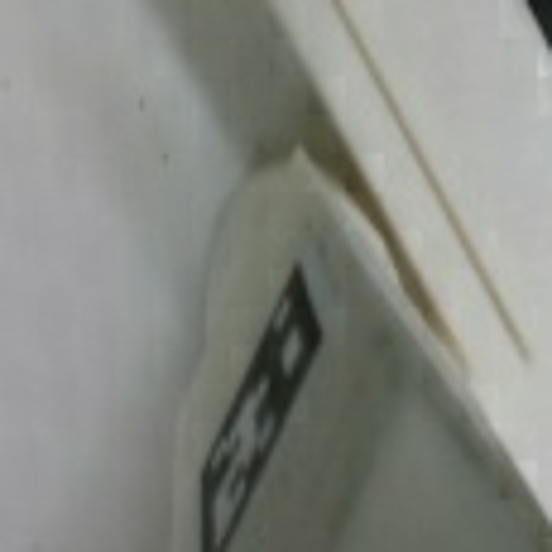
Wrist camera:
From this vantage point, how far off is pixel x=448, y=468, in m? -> 0.056 metres
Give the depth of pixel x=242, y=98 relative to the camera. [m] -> 0.138 metres
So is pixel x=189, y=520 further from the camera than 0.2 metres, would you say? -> No
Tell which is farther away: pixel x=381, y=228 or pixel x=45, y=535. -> Pixel x=45, y=535
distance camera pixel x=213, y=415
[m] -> 0.101 metres
